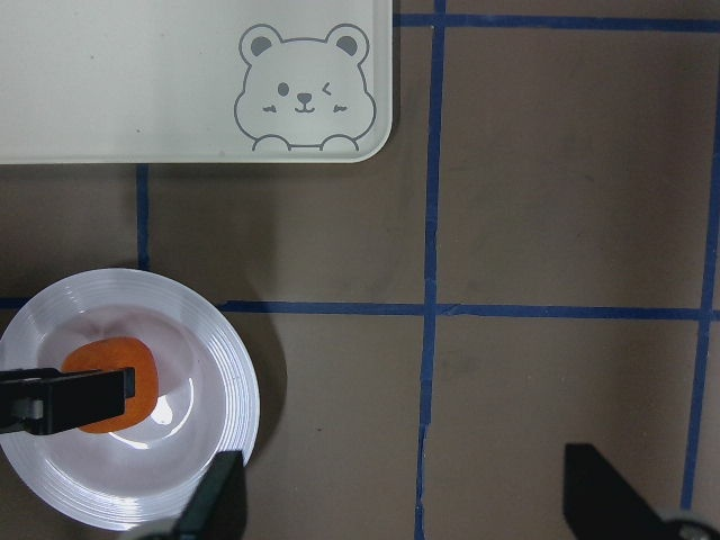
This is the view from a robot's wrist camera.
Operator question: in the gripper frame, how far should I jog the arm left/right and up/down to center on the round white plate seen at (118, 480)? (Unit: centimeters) Left 22.2 centimeters, then down 15.4 centimeters
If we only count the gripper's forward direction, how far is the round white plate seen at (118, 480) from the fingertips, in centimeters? Around 27.1 centimeters
